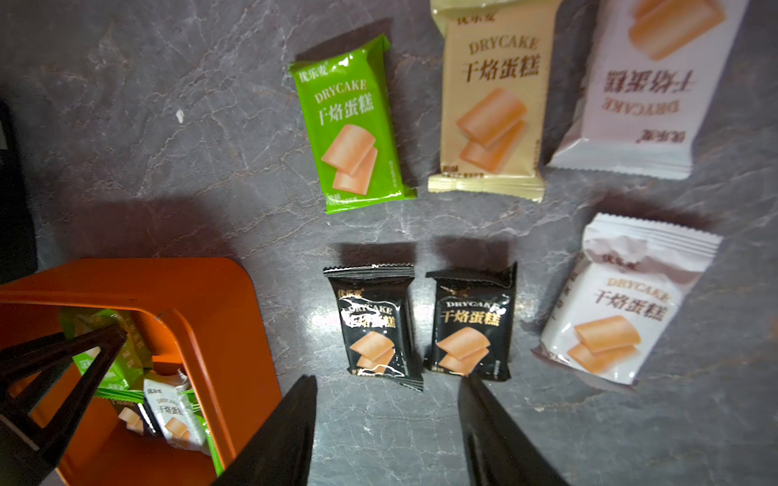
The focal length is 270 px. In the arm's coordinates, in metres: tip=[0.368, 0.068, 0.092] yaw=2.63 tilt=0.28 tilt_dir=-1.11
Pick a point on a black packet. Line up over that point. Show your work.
Black packet: pixel (371, 287)
Going straight down, the gripper lands at: (416, 283)
Error right in the picture ≈ -0.025 m
Error up in the picture ≈ 0.002 m
Picture right, in the arm's axes = (cos(yaw), sin(yaw)) = (cos(2.63), sin(2.63)) = (-0.872, 0.490)
Picture up, in the arm's axes = (-sin(yaw), cos(yaw)) = (-0.490, -0.872)
Move = error right × picture right + error up × picture up = -0.025 × (-0.872, 0.490) + 0.002 × (-0.490, -0.872) = (0.021, -0.014) m
Target = tip + move = (0.368, 0.068) + (0.021, -0.014) = (0.389, 0.054) m
Length of the move = √(0.021² + (-0.014)²) = 0.025 m
Lined up to begin with (within 0.02 m)? 0.025 ≥ 0.02, so no
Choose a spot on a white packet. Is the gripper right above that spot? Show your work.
White packet: pixel (644, 260)
Going straight down, the gripper lands at: (416, 283)
Error right in the picture ≈ 0.110 m
Error up in the picture ≈ 0.029 m
Picture right, in the arm's axes = (cos(yaw), sin(yaw)) = (cos(2.63), sin(2.63)) = (-0.872, 0.490)
Picture up, in the arm's axes = (-sin(yaw), cos(yaw)) = (-0.490, -0.872)
Move = error right × picture right + error up × picture up = 0.110 × (-0.872, 0.490) + 0.029 × (-0.490, -0.872) = (-0.110, 0.029) m
Target = tip + move = (0.368, 0.068) + (-0.110, 0.029) = (0.258, 0.097) m
Length of the move = √((-0.110)² + 0.029²) = 0.114 m
Lined up (within 0.02 m)? 0.114 ≥ 0.02, so no
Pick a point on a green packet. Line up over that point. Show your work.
Green packet: pixel (341, 83)
Going straight down, the gripper lands at: (416, 283)
Error right in the picture ≈ -0.038 m
Error up in the picture ≈ 0.104 m
Picture right, in the arm's axes = (cos(yaw), sin(yaw)) = (cos(2.63), sin(2.63)) = (-0.872, 0.490)
Picture up, in the arm's axes = (-sin(yaw), cos(yaw)) = (-0.490, -0.872)
Move = error right × picture right + error up × picture up = -0.038 × (-0.872, 0.490) + 0.104 × (-0.490, -0.872) = (-0.018, -0.109) m
Target = tip + move = (0.368, 0.068) + (-0.018, -0.109) = (0.350, -0.041) m
Length of the move = √((-0.018)² + (-0.109)²) = 0.110 m
Lined up to begin with (within 0.02 m)? 0.110 ≥ 0.02, so no
